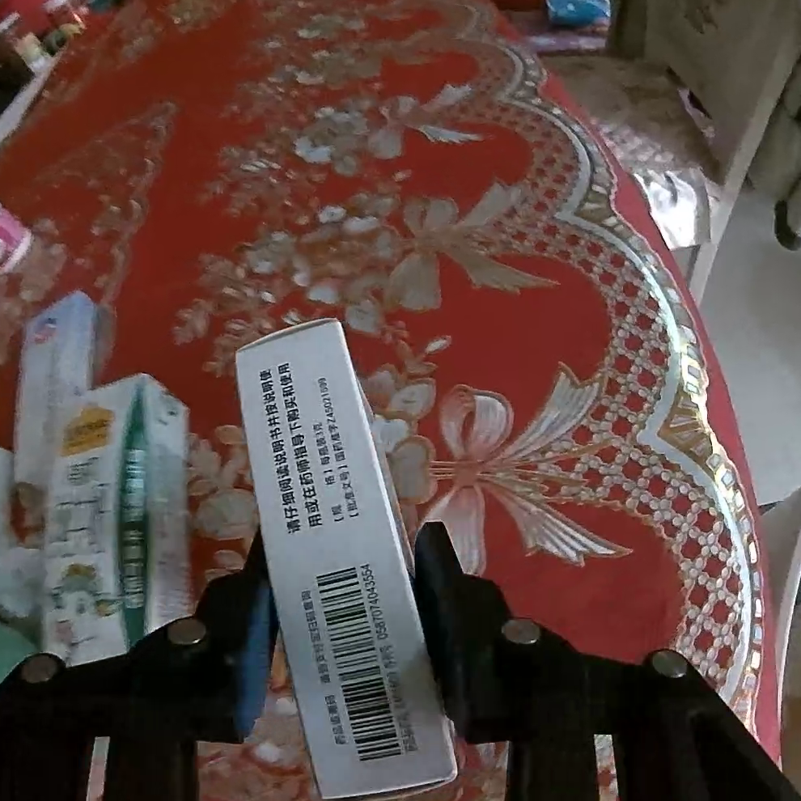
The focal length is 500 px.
3D distance between the white barcoded carton at pixel x=375, y=726 and the white box at pixel x=56, y=364 ... 23.4 centimeters
the white barcoded carton at pixel x=375, y=726 aperture needed ... 2.7 centimeters
closer to viewer the white box at pixel x=56, y=364 vs the white barcoded carton at pixel x=375, y=726 ... the white barcoded carton
